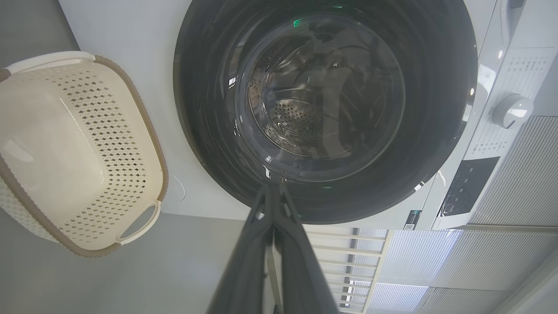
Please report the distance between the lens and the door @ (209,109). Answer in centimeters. approximately 35.4 centimeters
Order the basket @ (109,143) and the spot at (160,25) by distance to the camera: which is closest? the spot at (160,25)
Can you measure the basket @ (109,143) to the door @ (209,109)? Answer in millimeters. approximately 245 millimeters
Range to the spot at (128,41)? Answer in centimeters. approximately 34.6 centimeters
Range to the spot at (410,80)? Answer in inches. approximately 11.9 inches
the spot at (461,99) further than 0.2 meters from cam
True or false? true
